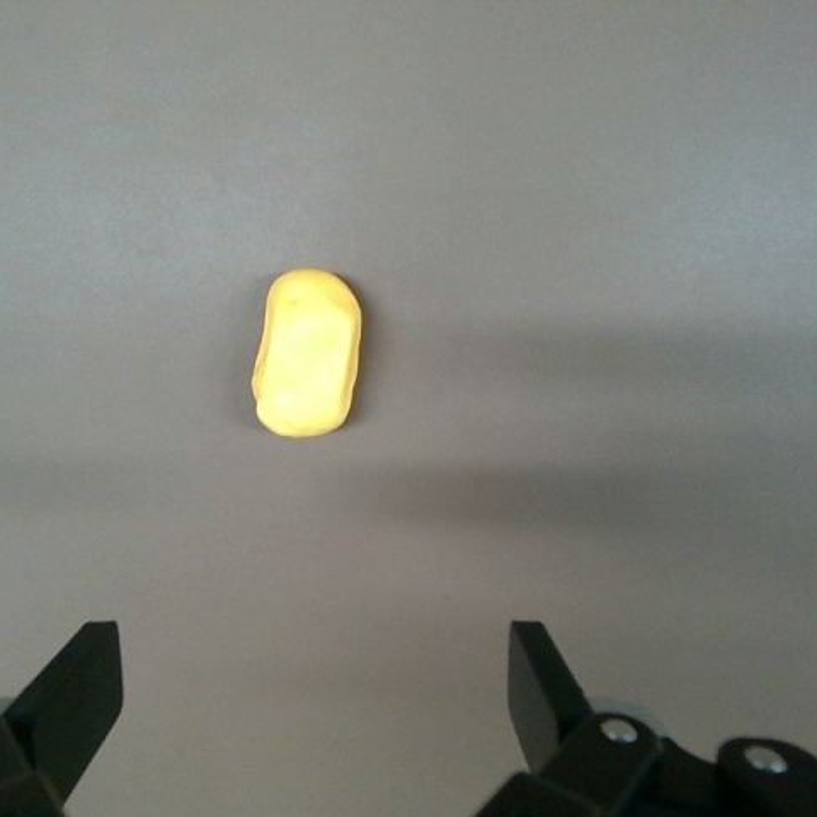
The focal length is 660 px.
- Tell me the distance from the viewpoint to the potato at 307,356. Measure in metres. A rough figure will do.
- Roughly 0.34 metres from the viewpoint.
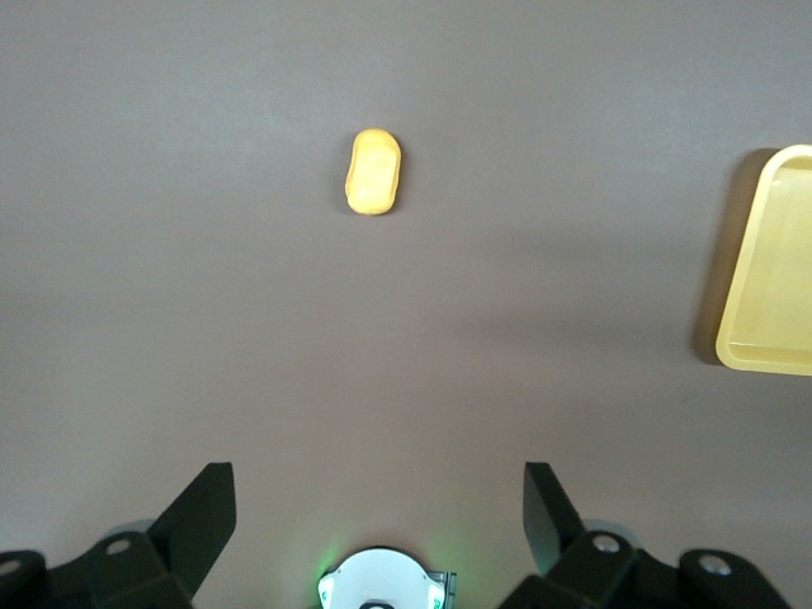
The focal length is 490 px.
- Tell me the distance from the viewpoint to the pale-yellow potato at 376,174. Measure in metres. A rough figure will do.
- Roughly 0.53 metres from the viewpoint.
